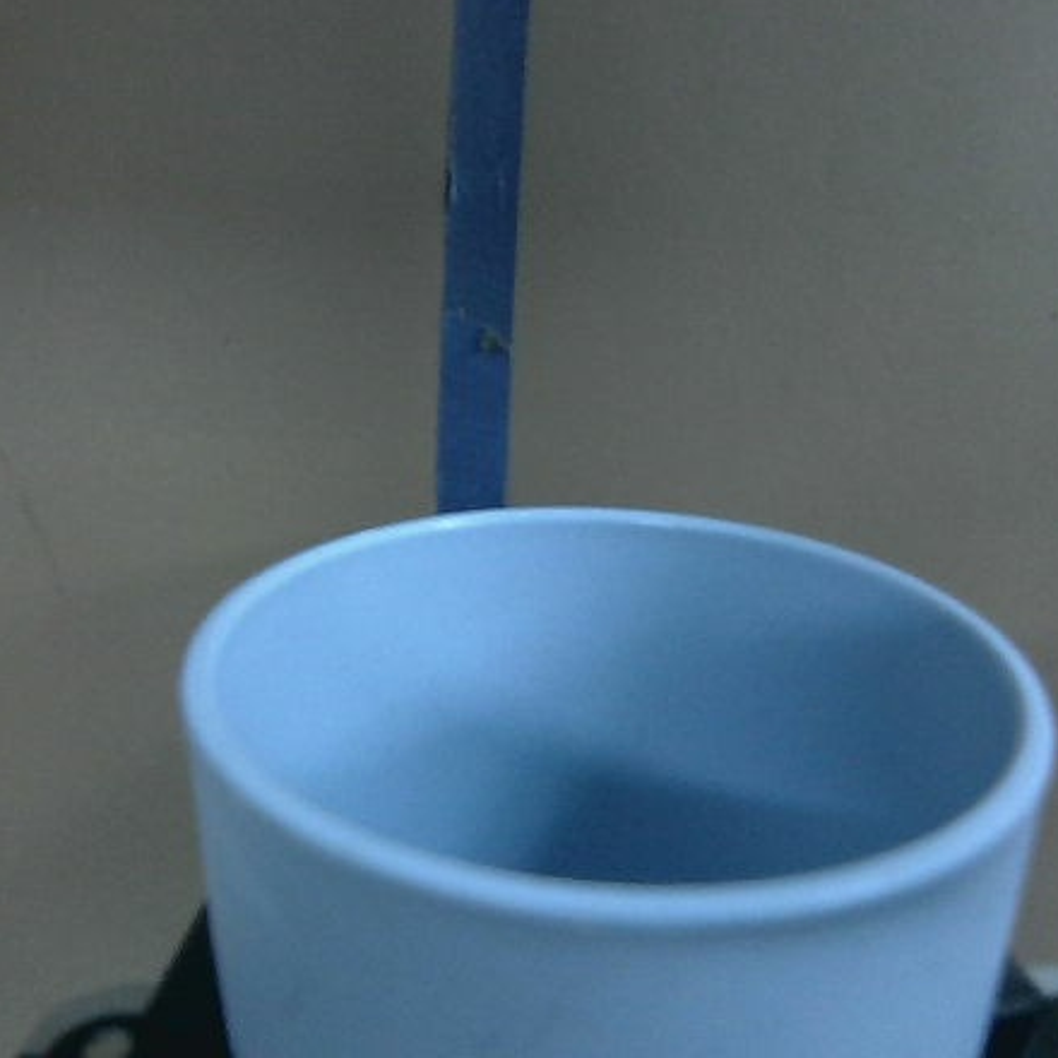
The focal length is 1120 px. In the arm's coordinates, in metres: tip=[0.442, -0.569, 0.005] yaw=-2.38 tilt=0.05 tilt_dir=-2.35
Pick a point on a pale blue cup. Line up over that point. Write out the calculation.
Pale blue cup: at (619, 845)
Where the gripper would land: (563, 881)
Offset right in the image: about 0.008 m
Offset up in the image: about 0.004 m
Image right, in the arm's axes = (cos(yaw), sin(yaw)) = (cos(-2.38), sin(-2.38)) = (-0.724, -0.690)
Image up, in the arm's axes = (-sin(yaw), cos(yaw)) = (0.690, -0.724)
Move = offset right * image right + offset up * image up = 0.008 * (-0.724, -0.690) + 0.004 * (0.690, -0.724) = (-0.003, -0.008) m
Goal = tip + move = (0.442, -0.569) + (-0.003, -0.008) = (0.439, -0.577) m
Distance to move = sqrt((-0.003)^2 + (-0.008)^2) = 0.009 m
Lined up before moving (within 0.02 m)? 0.009 < 0.02, so yes
